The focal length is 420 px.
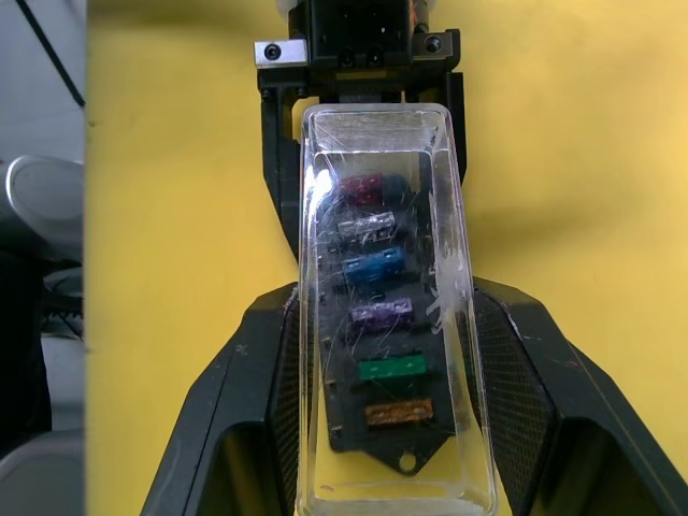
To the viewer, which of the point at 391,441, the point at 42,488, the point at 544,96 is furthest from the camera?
the point at 42,488

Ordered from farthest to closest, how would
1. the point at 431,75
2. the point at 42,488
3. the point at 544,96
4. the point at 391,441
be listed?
the point at 42,488
the point at 544,96
the point at 431,75
the point at 391,441

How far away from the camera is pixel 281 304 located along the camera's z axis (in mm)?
81

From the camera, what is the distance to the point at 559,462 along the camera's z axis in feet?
0.200

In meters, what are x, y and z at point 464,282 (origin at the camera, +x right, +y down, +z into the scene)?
(0.027, 0.006, 0.095)

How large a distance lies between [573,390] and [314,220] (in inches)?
2.74

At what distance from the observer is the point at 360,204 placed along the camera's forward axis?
112 mm

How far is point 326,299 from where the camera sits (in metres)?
0.105

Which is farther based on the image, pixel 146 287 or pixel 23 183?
pixel 23 183

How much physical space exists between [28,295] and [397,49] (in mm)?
338

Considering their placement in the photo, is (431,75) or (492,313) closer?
(492,313)

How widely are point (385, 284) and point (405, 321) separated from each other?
0.011 metres

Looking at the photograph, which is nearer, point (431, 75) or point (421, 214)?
point (421, 214)

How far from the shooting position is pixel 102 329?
17.0 cm

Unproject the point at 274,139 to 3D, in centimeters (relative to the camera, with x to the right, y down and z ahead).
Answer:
(-2.6, -4.5, 16.6)

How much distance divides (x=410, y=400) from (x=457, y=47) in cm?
12.6

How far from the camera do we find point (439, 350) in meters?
0.101

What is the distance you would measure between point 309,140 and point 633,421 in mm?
91

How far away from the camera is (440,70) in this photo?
162 millimetres

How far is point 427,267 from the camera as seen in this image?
107 mm

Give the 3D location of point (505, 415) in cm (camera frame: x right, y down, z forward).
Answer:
(2.8, 2.8, 7.3)

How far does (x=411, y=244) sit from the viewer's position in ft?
0.360

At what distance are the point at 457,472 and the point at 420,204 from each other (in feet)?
0.215
